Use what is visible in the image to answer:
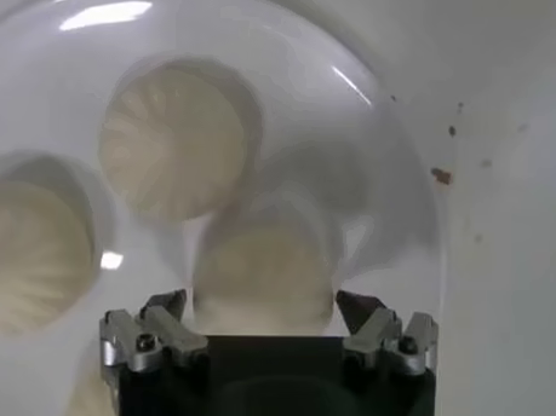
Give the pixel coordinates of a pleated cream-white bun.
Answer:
(262, 271)

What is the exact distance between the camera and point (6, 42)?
194 millimetres

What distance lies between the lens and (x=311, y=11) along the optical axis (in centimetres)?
23.9

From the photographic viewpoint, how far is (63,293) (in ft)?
0.677

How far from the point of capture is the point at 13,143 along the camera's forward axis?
206 millimetres

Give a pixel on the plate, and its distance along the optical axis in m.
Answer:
[397, 162], 0.241 m

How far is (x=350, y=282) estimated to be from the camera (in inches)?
9.72

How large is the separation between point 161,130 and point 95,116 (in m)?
0.040

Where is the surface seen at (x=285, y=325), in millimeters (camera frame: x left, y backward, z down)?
(-4, -229, 67)

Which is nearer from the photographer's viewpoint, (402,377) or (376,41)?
(402,377)

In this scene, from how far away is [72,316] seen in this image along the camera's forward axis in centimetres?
22.0

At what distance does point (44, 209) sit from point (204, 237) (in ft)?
0.292

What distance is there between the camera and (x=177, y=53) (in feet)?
0.713

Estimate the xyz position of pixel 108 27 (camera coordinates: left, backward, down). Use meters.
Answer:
(0.092, -0.206, -0.098)

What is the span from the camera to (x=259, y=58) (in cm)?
22.4

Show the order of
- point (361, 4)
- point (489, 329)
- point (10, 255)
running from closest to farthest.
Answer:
point (10, 255) < point (361, 4) < point (489, 329)

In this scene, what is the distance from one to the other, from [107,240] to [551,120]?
0.289 metres

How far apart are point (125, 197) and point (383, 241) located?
0.154m

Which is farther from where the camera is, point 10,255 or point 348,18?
point 348,18
